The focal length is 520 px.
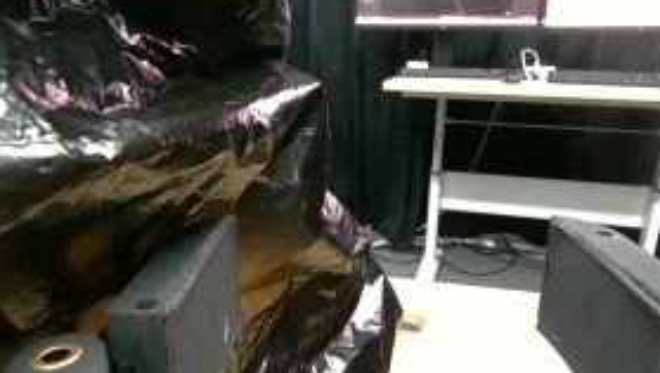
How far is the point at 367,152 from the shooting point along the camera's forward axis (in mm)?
2157

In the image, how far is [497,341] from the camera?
1.464 feet

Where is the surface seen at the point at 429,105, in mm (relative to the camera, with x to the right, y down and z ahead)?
(367, -298, 1902)

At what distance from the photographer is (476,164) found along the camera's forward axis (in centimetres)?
195.0

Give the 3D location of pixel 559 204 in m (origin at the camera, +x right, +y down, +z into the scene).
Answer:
(0.810, 0.064, 1.787)

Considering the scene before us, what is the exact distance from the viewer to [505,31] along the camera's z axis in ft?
5.930

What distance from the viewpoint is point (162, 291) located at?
0.070 m

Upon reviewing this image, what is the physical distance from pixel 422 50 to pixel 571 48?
513 millimetres

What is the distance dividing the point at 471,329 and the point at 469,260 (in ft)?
5.117

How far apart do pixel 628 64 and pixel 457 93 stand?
0.736m

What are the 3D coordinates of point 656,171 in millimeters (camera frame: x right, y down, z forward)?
(1049, -49, 1617)

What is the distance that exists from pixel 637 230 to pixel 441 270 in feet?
2.286

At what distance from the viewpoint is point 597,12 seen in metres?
1.575

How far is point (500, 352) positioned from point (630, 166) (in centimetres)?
164.8

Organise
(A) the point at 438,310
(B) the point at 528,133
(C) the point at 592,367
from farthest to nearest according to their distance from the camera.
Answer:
(B) the point at 528,133
(A) the point at 438,310
(C) the point at 592,367

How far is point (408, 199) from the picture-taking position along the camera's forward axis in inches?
80.49

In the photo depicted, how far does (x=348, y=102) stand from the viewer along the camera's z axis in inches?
83.25

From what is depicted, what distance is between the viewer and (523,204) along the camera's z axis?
71.64 inches

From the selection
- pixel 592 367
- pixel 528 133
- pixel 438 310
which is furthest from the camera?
pixel 528 133

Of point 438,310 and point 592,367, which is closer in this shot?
point 592,367

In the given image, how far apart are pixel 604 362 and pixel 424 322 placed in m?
0.414
